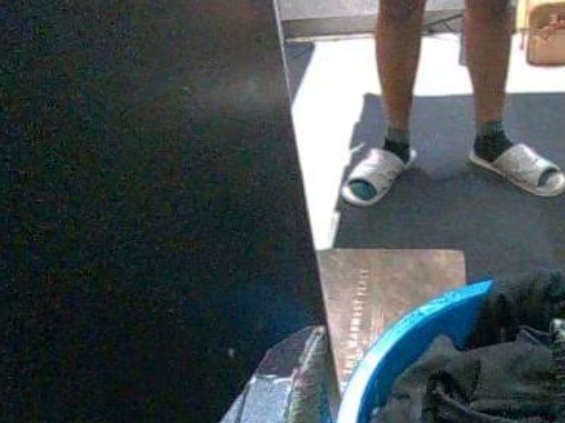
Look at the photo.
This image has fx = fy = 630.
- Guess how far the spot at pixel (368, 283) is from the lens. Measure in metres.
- about 1.140 metres
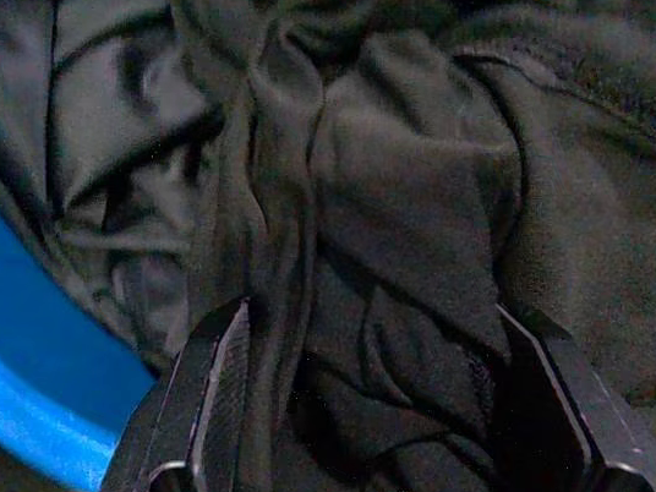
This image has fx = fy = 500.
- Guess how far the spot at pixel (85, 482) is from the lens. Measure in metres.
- about 0.099 metres
